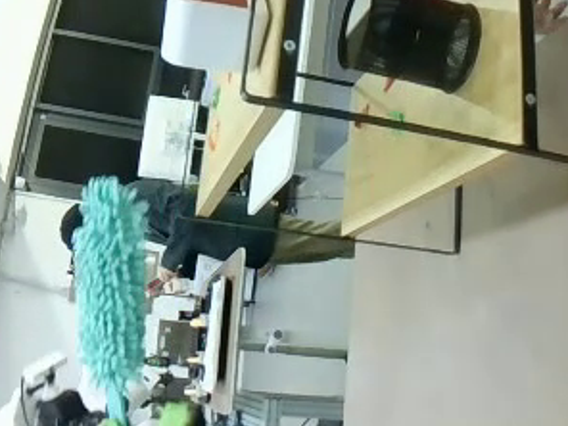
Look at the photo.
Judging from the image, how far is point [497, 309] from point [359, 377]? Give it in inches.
17.8 in
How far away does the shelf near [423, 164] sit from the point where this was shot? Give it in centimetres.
62.0 cm
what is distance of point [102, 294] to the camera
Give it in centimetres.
88.4 cm
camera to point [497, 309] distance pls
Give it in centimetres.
75.6 cm
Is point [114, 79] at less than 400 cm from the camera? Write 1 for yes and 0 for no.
0
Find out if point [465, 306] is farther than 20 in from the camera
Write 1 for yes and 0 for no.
1
